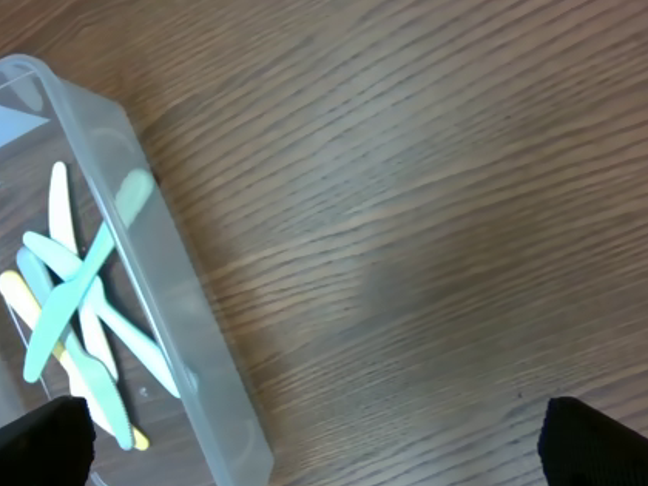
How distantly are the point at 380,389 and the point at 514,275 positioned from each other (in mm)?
120

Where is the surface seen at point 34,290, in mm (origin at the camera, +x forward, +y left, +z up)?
(373, 221, -37)

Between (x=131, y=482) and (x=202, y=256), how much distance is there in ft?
0.636

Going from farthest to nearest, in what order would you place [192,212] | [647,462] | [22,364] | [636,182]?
[22,364] > [192,212] > [636,182] > [647,462]

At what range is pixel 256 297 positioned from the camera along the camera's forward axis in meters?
0.361

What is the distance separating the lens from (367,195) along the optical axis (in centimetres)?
34.1

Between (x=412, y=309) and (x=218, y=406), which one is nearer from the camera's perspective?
(x=218, y=406)

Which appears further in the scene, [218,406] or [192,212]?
[192,212]

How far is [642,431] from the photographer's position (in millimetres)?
329

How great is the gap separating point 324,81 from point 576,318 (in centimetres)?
22.7

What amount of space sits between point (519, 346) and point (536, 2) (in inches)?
8.62

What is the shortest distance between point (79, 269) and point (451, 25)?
307mm

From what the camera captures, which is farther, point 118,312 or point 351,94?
point 118,312

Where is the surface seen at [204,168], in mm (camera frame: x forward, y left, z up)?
(357, 86, 53)

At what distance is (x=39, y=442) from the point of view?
7.7 cm

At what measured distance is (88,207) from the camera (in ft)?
1.214

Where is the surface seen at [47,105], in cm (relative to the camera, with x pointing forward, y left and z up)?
(31.8, 18.0, 8.9)

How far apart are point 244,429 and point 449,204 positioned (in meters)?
0.204

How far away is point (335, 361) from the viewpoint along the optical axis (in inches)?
14.06

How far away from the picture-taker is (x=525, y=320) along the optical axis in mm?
333

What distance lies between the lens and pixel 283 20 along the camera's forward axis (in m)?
0.337

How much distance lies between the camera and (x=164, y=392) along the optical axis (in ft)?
1.240

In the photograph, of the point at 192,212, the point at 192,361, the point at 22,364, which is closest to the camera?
the point at 192,361
